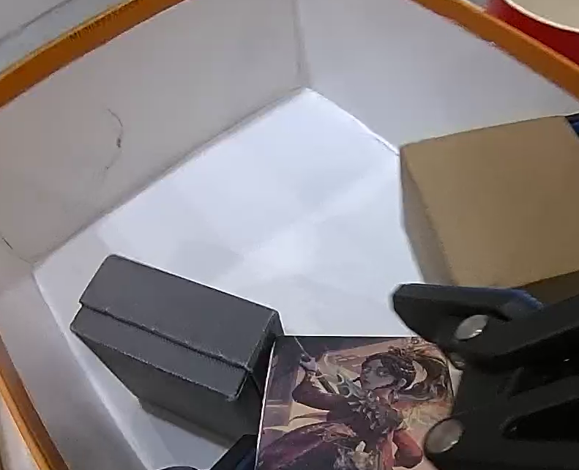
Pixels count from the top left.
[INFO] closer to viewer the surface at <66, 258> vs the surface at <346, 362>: The surface at <346, 362>.
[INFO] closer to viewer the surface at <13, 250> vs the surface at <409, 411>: The surface at <409, 411>.
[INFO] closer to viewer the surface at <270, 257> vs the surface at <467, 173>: The surface at <467, 173>.
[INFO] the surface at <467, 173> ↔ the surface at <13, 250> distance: 22.9 centimetres.
